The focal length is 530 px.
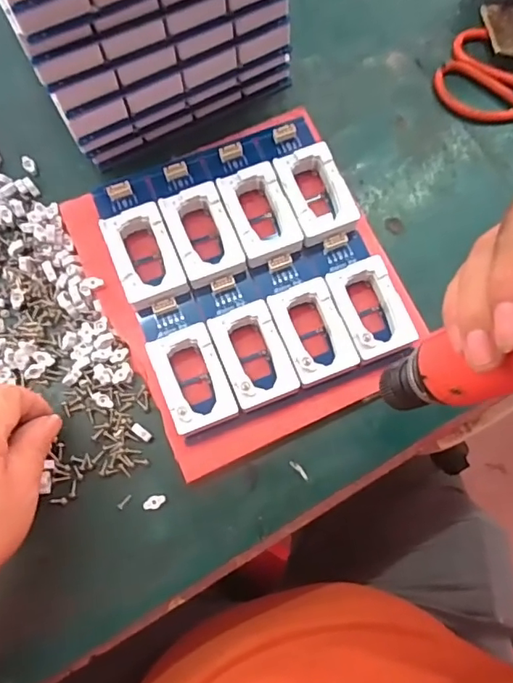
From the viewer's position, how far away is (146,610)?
1.060ft

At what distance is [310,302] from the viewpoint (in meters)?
0.355

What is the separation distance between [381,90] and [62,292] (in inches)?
11.18

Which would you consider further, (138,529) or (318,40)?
(318,40)

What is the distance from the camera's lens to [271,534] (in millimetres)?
332

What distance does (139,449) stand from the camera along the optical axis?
345 mm

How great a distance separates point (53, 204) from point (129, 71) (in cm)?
10.5

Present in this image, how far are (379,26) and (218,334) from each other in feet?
0.951

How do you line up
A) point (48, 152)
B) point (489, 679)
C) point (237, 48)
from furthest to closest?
1. point (48, 152)
2. point (237, 48)
3. point (489, 679)

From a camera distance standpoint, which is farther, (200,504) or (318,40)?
(318,40)

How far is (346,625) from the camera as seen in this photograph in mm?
358

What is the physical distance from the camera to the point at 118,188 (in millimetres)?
377

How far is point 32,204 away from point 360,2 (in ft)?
0.991

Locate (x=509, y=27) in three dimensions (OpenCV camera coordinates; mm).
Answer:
(195, -241, 420)

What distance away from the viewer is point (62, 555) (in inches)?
12.98

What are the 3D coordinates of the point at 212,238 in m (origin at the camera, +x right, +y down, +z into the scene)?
(-0.029, -0.070, 0.374)

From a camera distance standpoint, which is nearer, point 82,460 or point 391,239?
point 82,460

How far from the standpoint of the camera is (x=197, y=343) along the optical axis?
0.339m

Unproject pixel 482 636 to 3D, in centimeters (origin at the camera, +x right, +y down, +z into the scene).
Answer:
(19.2, 25.1, 43.1)

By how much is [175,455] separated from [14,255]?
0.590 feet

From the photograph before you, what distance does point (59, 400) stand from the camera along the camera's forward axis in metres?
0.354

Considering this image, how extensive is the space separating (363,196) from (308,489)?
214 millimetres

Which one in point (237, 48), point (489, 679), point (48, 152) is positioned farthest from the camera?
point (48, 152)
